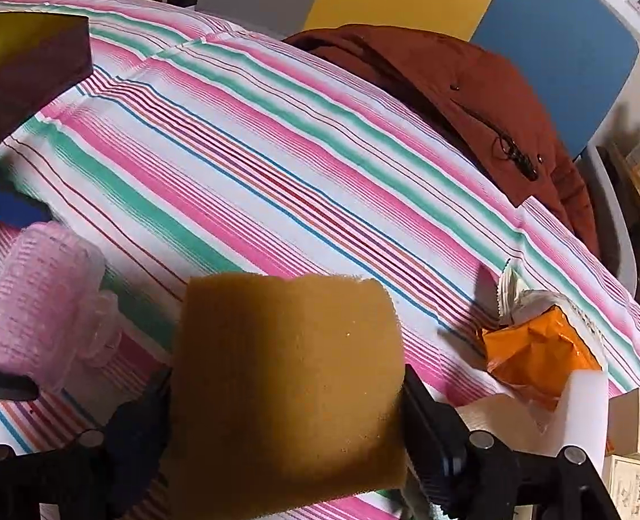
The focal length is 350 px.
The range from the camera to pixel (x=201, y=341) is 10 cm.
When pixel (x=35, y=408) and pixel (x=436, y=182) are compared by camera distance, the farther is pixel (x=436, y=182).
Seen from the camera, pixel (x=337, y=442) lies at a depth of 9 cm.
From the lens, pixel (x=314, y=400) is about 9 cm away.
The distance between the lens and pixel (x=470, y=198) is 27 cm.
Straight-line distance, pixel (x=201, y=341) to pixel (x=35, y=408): 9 cm.
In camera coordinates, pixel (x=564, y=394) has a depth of 11 cm.
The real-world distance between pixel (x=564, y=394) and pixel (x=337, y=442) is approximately 10 cm.
